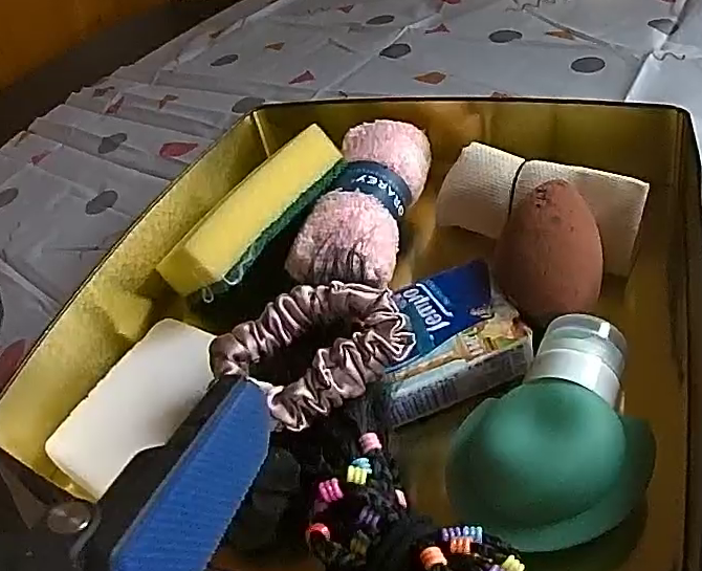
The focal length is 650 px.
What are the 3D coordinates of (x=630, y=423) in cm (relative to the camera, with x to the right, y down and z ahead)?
(9.2, 5.0, 20.1)

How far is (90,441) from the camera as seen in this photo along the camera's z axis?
0.872 feet

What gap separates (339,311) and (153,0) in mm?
945

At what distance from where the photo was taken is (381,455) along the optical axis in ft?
0.729

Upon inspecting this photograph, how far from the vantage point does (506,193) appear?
0.997ft

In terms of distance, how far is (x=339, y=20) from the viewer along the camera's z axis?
0.643 m

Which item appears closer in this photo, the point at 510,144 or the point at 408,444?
the point at 408,444

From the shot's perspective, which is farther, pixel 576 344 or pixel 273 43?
pixel 273 43

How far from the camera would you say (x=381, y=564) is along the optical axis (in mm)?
188

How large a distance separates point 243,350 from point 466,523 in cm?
10.6

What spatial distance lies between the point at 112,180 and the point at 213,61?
214 millimetres

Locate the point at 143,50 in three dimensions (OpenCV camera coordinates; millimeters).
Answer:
(-284, -286, 770)

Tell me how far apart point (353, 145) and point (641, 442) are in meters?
0.226

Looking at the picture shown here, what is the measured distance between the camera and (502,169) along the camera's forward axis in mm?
310

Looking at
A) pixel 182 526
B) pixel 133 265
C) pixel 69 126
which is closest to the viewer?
pixel 182 526

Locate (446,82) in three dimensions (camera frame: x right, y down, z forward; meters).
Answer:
(0.072, -0.158, 0.481)

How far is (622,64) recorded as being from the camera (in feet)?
1.456

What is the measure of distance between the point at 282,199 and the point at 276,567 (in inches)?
6.77

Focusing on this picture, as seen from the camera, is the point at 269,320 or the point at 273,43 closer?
the point at 269,320

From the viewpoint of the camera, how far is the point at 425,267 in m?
0.331

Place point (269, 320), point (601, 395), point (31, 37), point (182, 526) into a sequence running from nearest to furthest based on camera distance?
point (182, 526) < point (601, 395) < point (269, 320) < point (31, 37)

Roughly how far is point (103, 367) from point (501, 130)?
253 mm

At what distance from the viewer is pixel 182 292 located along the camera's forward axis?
33.8 cm
